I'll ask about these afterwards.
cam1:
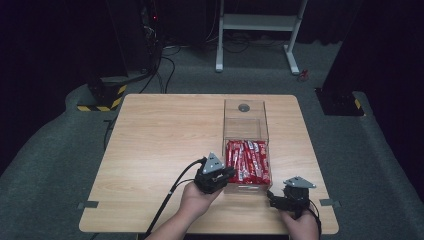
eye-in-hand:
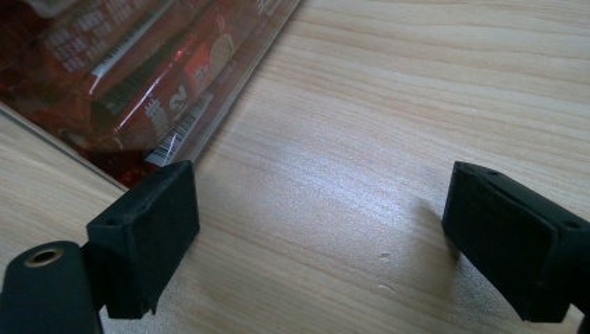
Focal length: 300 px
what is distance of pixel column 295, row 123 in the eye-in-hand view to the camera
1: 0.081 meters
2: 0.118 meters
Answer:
2: 0.118 meters
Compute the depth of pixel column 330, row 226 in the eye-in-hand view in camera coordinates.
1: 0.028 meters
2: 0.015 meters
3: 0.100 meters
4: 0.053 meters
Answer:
3: 0.100 meters
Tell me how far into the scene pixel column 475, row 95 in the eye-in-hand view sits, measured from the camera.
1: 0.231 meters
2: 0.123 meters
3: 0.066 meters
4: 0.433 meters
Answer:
2: 0.123 meters
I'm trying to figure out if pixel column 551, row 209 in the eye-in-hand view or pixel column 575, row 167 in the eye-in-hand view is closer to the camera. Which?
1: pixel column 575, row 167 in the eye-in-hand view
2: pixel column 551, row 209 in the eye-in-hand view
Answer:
2: pixel column 551, row 209 in the eye-in-hand view
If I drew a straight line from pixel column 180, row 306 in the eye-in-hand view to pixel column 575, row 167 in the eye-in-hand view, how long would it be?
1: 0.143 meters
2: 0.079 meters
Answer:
1: 0.143 meters
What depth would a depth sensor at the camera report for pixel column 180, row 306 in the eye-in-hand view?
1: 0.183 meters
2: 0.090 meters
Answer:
2: 0.090 meters
